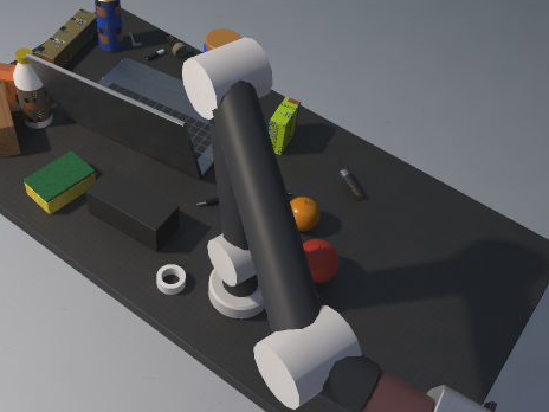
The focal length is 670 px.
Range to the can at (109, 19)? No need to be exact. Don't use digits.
Five feet.
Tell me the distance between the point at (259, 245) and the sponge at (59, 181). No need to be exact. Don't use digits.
Two feet.
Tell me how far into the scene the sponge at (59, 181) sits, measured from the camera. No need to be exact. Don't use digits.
Four feet.
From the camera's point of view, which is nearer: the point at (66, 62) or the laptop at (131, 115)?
The laptop at (131, 115).
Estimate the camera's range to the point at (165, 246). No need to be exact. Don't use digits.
Four feet.
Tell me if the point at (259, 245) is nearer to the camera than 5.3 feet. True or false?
True.
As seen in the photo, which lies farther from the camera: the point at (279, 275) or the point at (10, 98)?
The point at (10, 98).
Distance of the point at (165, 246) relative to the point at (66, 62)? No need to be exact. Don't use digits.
Two feet.
